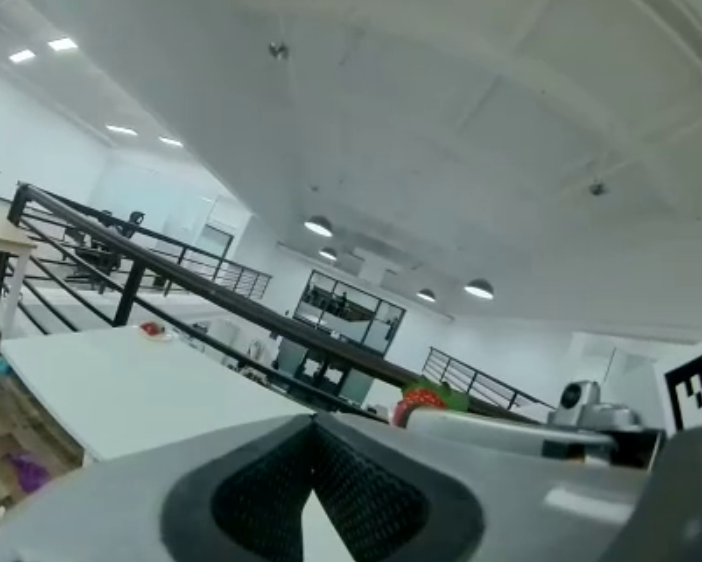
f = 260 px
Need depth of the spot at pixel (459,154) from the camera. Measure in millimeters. Roughly 3232 millimeters from the viewpoint.
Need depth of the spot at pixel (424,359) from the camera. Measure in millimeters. Roughly 8154 millimeters from the viewpoint.
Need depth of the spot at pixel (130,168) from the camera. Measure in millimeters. Roughly 4888 millimeters from the viewpoint.
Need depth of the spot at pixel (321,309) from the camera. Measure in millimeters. Roughly 8068 millimeters from the viewpoint.
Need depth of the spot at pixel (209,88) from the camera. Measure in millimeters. Roughly 2346 millimeters from the viewpoint.
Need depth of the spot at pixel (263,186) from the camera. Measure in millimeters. Roughly 4959 millimeters from the viewpoint.
